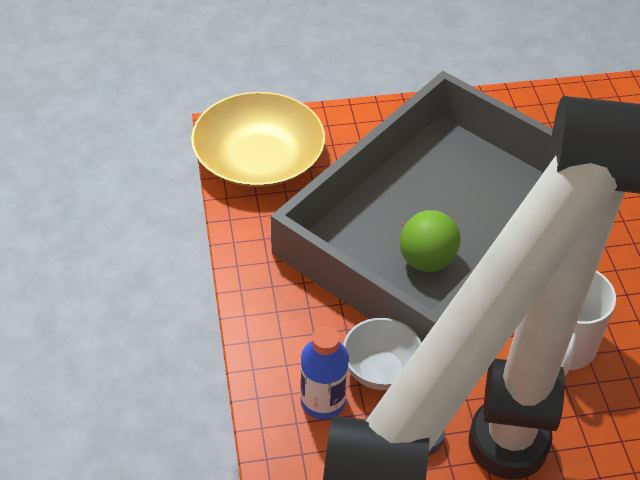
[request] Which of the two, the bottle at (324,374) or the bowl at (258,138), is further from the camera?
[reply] the bowl
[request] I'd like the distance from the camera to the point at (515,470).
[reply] 3.9 feet
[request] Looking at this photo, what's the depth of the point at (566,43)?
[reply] 9.5 feet
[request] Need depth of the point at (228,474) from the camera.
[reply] 6.7 feet
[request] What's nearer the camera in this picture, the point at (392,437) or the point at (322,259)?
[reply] the point at (392,437)
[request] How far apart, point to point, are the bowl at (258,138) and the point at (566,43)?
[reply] 5.2 feet
